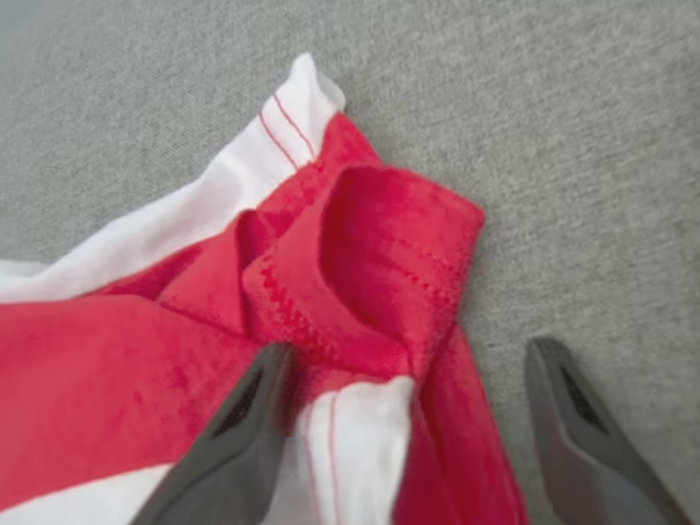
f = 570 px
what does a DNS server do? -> translates domain names to IP addresses
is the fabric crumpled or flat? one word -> crumpled
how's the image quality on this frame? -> It's a bit soft and blurry, most noticeably around the gripper fingers.
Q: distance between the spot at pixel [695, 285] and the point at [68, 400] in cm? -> 11.1
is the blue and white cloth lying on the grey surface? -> it's red and white, not blue
